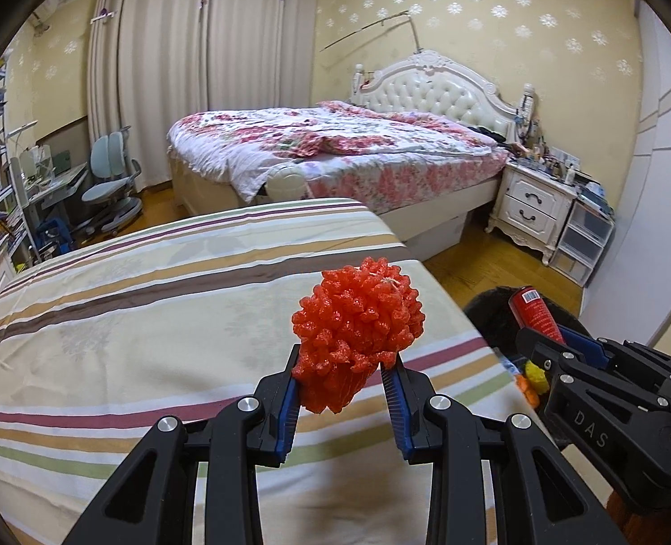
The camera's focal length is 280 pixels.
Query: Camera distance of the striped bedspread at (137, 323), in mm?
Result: 204 mm
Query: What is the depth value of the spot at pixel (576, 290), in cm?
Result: 125 cm
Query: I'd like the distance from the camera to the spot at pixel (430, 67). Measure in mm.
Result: 1800 mm
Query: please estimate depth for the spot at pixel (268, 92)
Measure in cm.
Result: 246 cm
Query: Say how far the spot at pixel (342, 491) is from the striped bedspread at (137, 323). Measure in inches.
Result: 9 in
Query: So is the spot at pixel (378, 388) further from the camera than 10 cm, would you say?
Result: Yes
